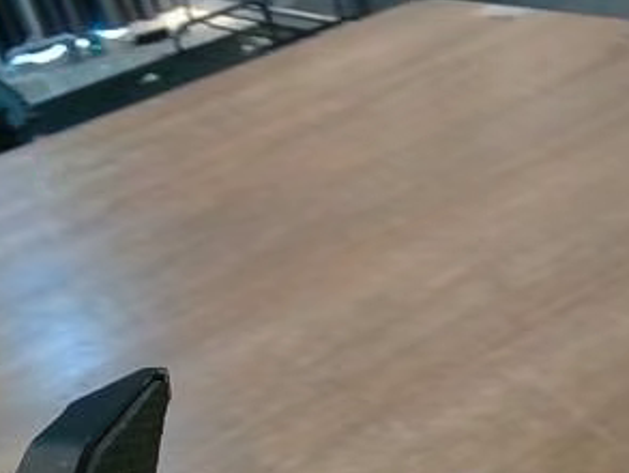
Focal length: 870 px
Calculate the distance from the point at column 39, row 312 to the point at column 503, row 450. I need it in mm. 269 mm
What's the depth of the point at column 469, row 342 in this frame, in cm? 32.8 cm
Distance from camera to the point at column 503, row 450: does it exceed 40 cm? no
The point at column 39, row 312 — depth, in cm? 44.7 cm
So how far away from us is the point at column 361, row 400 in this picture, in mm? 310 mm
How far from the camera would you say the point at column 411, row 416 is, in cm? 29.6 cm
